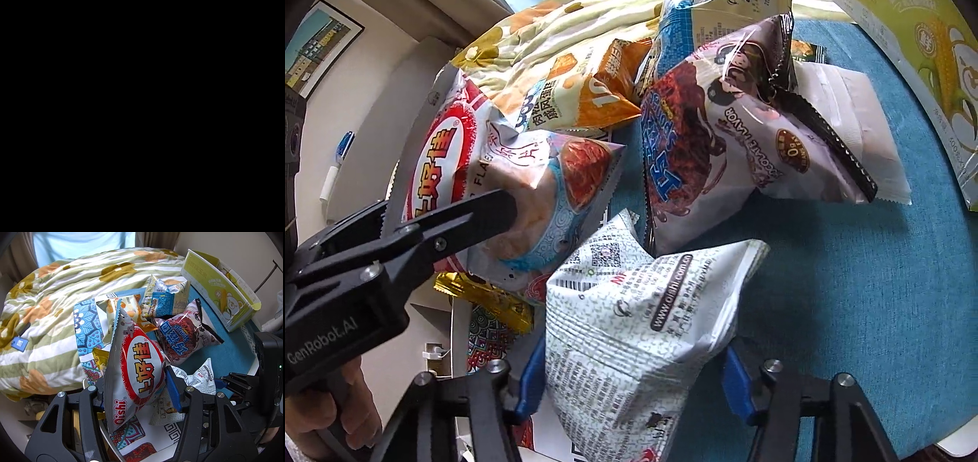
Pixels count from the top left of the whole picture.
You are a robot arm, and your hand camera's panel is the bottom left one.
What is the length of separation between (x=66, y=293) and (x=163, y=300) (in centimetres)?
66.0

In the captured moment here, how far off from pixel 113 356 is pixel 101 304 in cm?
19.2

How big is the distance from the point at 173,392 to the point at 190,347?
12.2 cm

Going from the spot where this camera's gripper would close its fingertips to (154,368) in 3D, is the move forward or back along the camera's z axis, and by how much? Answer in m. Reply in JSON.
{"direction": "back", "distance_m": 0.030}

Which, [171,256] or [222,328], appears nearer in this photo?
[222,328]

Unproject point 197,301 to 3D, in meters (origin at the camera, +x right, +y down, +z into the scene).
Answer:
(0.121, -0.088, 0.207)

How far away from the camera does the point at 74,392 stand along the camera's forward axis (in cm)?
43.0

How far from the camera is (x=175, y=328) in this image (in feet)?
0.617

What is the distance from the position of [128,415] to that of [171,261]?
3.786 feet

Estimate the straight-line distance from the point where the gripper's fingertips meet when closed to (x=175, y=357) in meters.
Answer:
0.096

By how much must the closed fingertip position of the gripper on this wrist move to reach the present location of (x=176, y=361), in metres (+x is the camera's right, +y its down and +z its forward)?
(0.068, 0.004, 0.072)

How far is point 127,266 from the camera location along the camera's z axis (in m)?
0.672

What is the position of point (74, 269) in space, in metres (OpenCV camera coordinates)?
(-0.526, -0.555, 0.592)

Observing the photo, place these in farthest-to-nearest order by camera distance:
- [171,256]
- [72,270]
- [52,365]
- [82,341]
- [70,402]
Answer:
1. [171,256]
2. [72,270]
3. [52,365]
4. [82,341]
5. [70,402]

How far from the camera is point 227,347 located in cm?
26.1

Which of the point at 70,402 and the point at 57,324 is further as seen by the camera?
the point at 57,324

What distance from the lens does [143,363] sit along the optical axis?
9.5 centimetres

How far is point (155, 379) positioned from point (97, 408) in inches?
2.32

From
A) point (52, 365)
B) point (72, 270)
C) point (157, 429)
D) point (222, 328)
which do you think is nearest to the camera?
point (157, 429)

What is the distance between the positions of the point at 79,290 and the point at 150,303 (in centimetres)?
57.1

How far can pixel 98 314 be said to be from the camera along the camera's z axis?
0.262m

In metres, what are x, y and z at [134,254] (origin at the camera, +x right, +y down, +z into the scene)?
(-0.066, -0.766, 0.740)

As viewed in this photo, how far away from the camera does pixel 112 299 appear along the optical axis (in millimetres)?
213

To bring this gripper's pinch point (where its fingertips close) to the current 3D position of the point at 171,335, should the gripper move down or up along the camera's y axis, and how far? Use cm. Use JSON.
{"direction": "up", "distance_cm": 4.4}

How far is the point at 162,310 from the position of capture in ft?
0.735

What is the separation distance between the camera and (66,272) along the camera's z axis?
0.568 meters

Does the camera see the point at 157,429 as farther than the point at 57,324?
No
